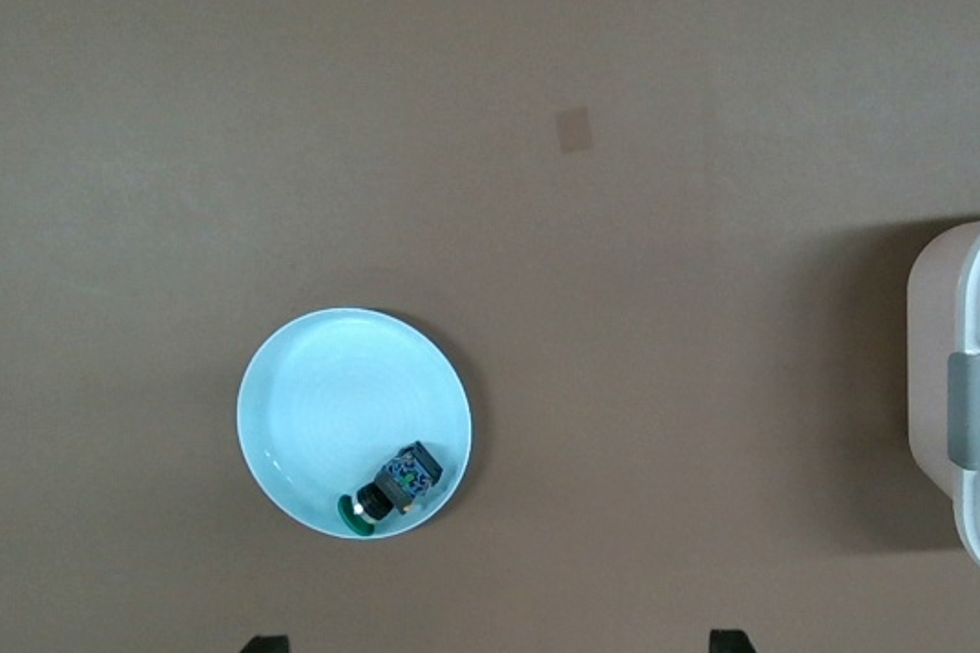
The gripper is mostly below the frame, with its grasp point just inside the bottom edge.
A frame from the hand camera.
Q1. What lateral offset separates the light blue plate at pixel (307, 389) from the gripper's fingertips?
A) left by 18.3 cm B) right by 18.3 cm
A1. A) left by 18.3 cm

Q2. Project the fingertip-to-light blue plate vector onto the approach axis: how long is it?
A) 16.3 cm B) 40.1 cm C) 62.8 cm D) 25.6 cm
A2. B) 40.1 cm

